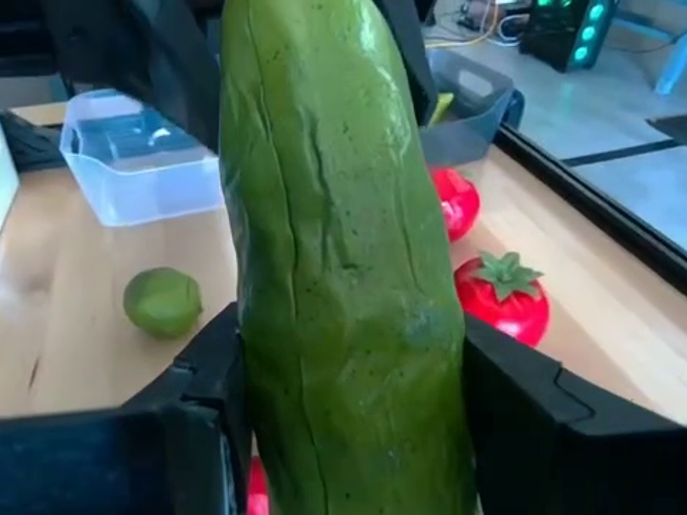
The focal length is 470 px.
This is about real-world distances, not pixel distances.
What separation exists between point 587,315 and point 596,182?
6.350ft

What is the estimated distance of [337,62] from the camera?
0.09 m

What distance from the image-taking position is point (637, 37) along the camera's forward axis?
3296 millimetres

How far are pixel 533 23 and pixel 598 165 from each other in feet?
4.97

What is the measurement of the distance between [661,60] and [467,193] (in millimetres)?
3567

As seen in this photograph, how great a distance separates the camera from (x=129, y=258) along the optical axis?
1.280ft

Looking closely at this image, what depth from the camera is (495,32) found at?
3.44 meters

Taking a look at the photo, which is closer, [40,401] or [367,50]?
[367,50]

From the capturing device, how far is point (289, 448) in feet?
0.26

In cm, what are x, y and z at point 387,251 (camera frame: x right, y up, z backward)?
(0.7, 0.1, -8.2)

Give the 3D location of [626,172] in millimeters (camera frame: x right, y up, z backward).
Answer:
(1225, 370, -2117)

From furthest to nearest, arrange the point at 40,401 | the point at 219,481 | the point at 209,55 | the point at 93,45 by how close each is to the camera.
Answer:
the point at 40,401 → the point at 93,45 → the point at 209,55 → the point at 219,481

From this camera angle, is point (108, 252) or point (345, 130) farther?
point (108, 252)

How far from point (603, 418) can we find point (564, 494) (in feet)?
0.04

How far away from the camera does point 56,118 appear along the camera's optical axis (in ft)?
1.89

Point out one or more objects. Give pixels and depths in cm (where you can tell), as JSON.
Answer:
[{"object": "clear basket", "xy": [139, 158]}, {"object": "red tomatoes", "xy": [504, 296], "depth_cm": 29.2}, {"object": "cucumber", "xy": [341, 258], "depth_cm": 8.0}]

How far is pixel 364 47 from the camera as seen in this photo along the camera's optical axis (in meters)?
0.09

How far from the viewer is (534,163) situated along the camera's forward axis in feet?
1.68
